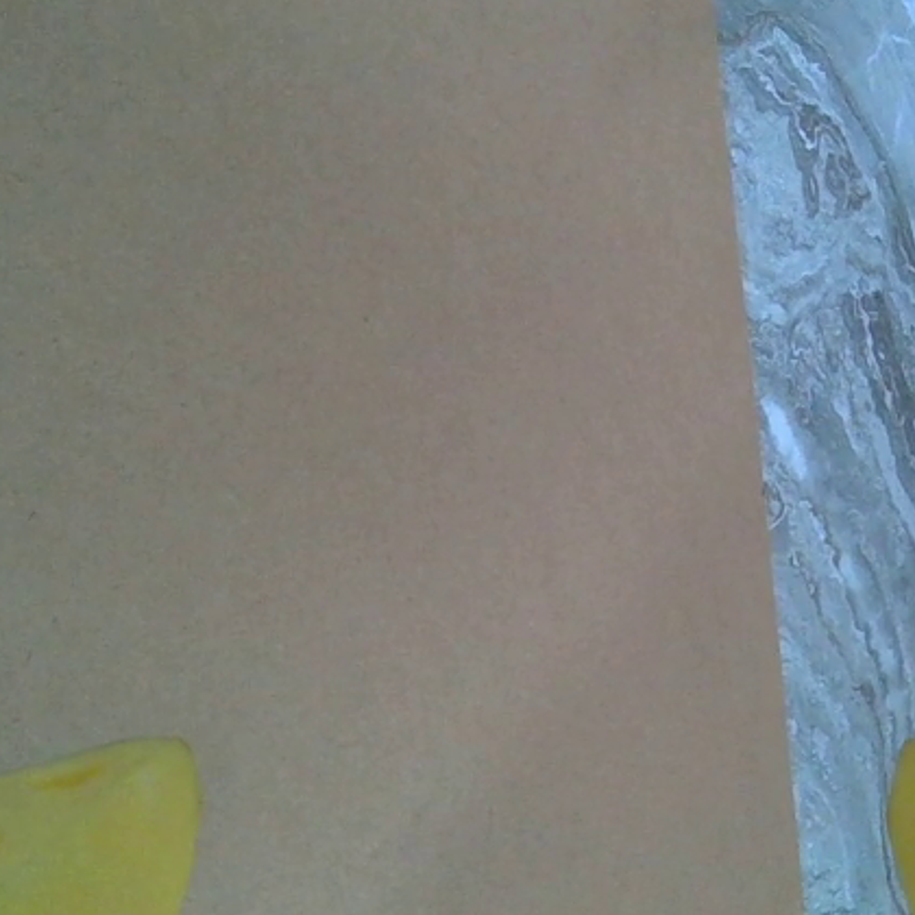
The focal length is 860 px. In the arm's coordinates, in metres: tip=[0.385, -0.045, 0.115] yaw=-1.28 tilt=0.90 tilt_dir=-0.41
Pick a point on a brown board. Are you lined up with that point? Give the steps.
Brown board: pixel (290, 386)
Spot straight below the gripper: (230, 720)
Offset right in the picture ≈ 0.007 m
Offset up in the picture ≈ 0.070 m
Picture right, in the arm's axes = (cos(yaw), sin(yaw)) = (cos(-1.28), sin(-1.28)) = (0.287, -0.958)
Picture up, in the arm's axes = (-sin(yaw), cos(yaw)) = (0.958, 0.287)
Move = offset right · picture right + offset up · picture up = 0.007 · (0.287, -0.958) + 0.070 · (0.958, 0.287) = (0.069, 0.013) m
New position = tip + move = (0.385, -0.045) + (0.069, 0.013) = (0.454, -0.032) m
Length of the move = √(0.069² + 0.013²) = 0.070 m
Lined up (within 0.02 m)? 0.070 ≥ 0.02, so no
